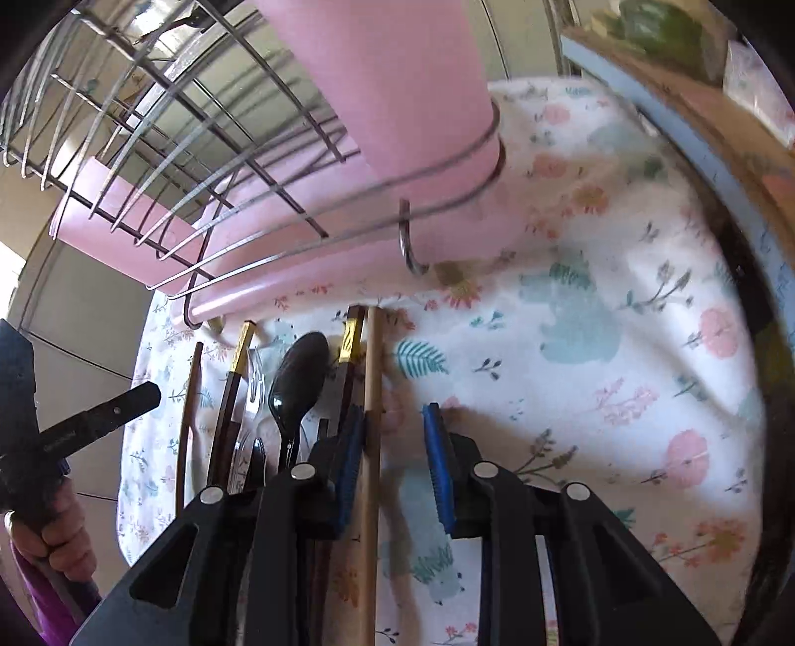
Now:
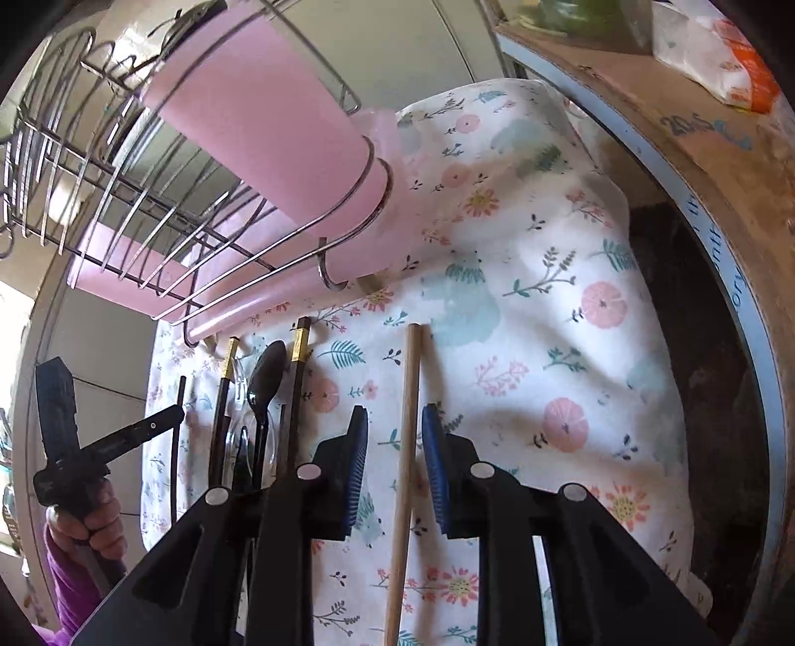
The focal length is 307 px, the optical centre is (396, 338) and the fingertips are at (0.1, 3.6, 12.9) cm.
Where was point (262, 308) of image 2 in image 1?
[294, 288]
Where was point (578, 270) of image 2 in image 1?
[694, 291]
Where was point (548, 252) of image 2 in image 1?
[662, 267]
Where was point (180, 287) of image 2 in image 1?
[186, 250]
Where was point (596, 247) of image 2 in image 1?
[710, 269]
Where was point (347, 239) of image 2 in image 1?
[447, 207]
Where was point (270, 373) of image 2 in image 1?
[303, 373]
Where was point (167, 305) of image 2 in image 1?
[167, 273]
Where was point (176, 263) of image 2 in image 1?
[183, 222]
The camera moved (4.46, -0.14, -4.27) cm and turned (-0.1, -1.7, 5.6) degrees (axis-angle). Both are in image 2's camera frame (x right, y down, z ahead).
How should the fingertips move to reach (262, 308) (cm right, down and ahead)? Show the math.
Same point in image 1: (294, 288)
Lens distortion: too large to triangulate
Depth by eye ≈ 19.9 cm
Right of the camera ≈ -9.4 cm
Down from the camera ≈ -2.1 cm
From the fingertips = (right, down, depth) − fingertips = (-9.4, -2.1, 19.9) − (0.1, 3.6, 12.9) = (-9.5, -5.7, 7.0) cm
Is that point where the fingertips would close? no
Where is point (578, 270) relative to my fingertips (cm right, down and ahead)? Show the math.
Same point in image 1: (694, 291)
Lens distortion: too large to triangulate
Depth by eye ≈ 12.3 cm
Right of the camera ≈ 8.5 cm
Down from the camera ≈ -3.2 cm
From the fingertips = (right, down, depth) − fingertips = (8.5, -3.2, 12.3) − (0.1, 3.6, 12.9) = (8.4, -6.8, -0.6) cm
Is that point where the fingertips would close? no
